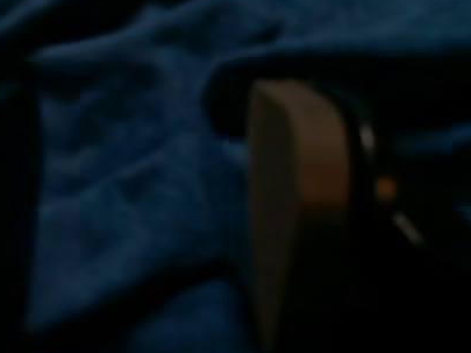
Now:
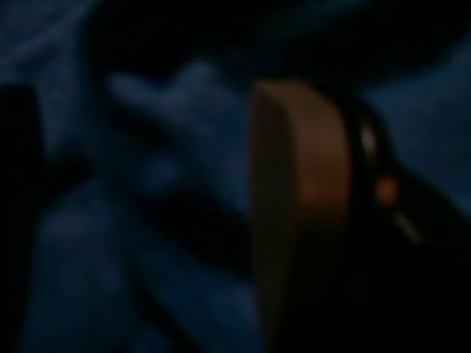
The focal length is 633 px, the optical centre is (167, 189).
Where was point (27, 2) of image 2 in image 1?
[136, 127]
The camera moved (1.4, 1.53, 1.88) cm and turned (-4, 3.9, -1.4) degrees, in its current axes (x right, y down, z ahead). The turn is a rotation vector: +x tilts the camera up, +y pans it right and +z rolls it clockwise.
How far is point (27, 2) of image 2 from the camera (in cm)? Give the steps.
Same point in image 1: (136, 127)
Lens distortion: small
With the camera's turn undone = (136, 127) rotated by (4, -3.9, 1.4) degrees = (94, 80)
Shift in y = 80 - 2 = 78 px
Pixels from centre = 80 - 189 = -109 px
Depth = (focal length × move down - pixels from centre × move ahead) / shift = (633 × 1.53 - (-109) × 1.88) / 78 = (968.49 - (-204.92)) / 78 = 1173.41 / 78 = 15.0 cm
